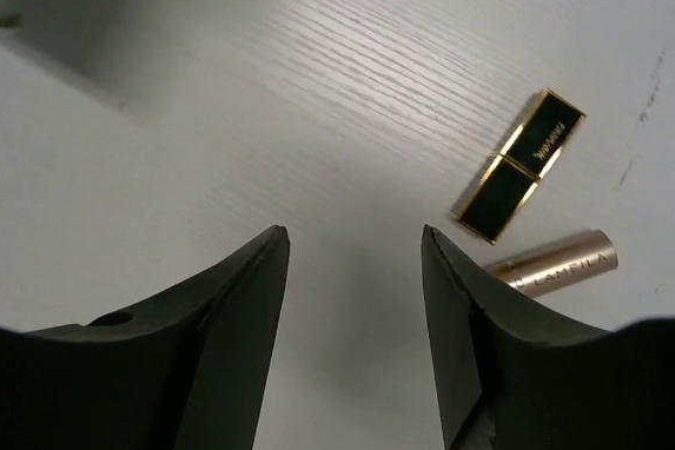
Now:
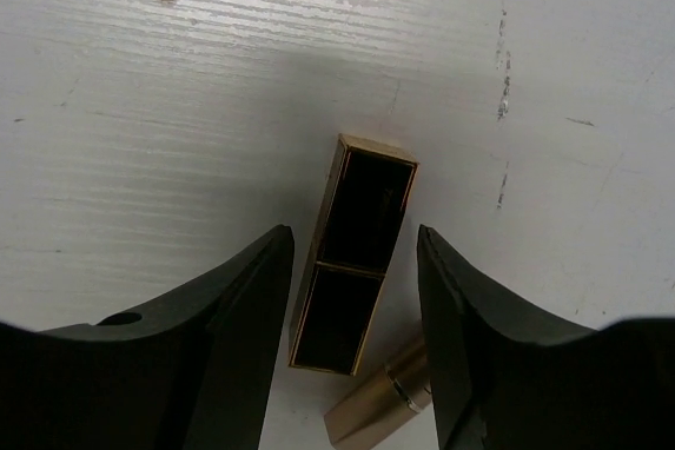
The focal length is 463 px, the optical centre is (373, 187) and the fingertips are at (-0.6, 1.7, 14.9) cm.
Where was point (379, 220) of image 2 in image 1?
[548, 142]
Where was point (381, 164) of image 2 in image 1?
[562, 105]
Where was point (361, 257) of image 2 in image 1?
[527, 162]
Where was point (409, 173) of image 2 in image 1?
[577, 118]
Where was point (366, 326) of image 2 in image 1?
[513, 213]
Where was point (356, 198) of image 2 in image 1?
[540, 122]
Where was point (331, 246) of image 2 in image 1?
[513, 147]
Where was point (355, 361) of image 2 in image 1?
[497, 234]
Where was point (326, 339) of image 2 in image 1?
[485, 210]
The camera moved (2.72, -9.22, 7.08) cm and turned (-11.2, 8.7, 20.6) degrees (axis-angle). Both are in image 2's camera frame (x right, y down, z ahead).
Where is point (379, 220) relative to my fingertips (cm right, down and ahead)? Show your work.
Match in image 1: (548, 142)
Lens distortion: small
With the camera's turn undone = (548, 142) rotated by (11.2, -8.7, -20.6) degrees = (436, 5)
Disparity in y = 5 - 220 = -215 px
Pixels from centre = 5 - 187 = -182 px
Depth = (focal length * move down - pixels from centre * move ahead) / disparity = (463 * (-9.22) - (-182) * 7.08) / (-215) = (-4268.86 - (-1288.56)) / (-215) = -2980.3 / (-215) = 13.9 cm
Right of the camera = (x - centre x) * depth / focal length = (379 - 373) * 13.9 / 463 = 0.2 cm
Down from the camera = (y - centre y) * depth / focal length = (220 - 187) * 13.9 / 463 = 1.0 cm
From the fingertips = (right, down, depth) - fingertips = (0.2, 1.0, 13.9) - (-0.6, 1.7, 14.9) = (0.8, -0.7, -1.0) cm
Between the fingers? maybe
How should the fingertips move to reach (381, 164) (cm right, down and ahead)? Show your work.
Match in image 1: (562, 105)
Lens distortion: small
With the camera's turn undone = (562, 105) rotated by (11.2, -8.7, -20.6) degrees = (438, -37)
Disparity in y = -37 - 164 = -201 px
Pixels from centre = -37 - 187 = -224 px
Depth = (focal length * move down - pixels from centre * move ahead) / disparity = (463 * (-9.22) - (-224) * 7.08) / (-201) = (-4268.86 - (-1585.92)) / (-201) = -2682.94 / (-201) = 13.3 cm
Right of the camera = (x - centre x) * depth / focal length = (381 - 373) * 13.3 / 463 = 0.2 cm
Down from the camera = (y - centre y) * depth / focal length = (164 - 187) * 13.3 / 463 = -0.7 cm
From the fingertips = (right, down, depth) - fingertips = (0.2, -0.7, 13.3) - (-0.6, 1.7, 14.9) = (0.8, -2.4, -1.6) cm
Between the fingers? no
